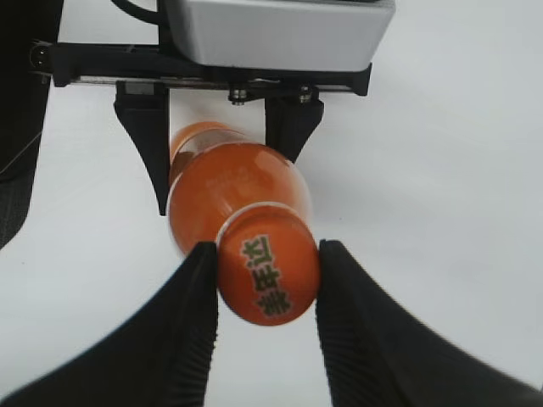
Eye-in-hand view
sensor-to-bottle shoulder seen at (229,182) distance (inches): 5
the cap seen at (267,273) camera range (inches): 4
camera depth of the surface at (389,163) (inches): 15
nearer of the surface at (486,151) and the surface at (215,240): surface at (215,240)
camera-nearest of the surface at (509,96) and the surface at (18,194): surface at (18,194)
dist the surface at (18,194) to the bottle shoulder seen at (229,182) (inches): 11
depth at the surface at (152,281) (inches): 14
